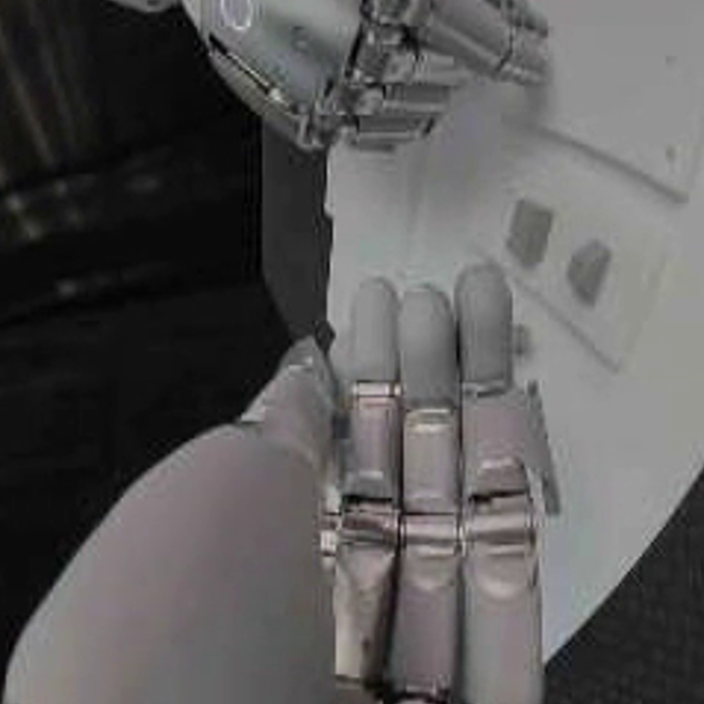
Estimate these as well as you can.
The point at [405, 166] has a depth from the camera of 12.3 inches.
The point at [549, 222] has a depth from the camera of 7.6 inches.
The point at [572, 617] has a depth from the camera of 7.6 inches.
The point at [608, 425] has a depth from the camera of 6.9 inches.
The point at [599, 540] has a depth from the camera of 7.1 inches.
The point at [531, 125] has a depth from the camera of 7.8 inches.
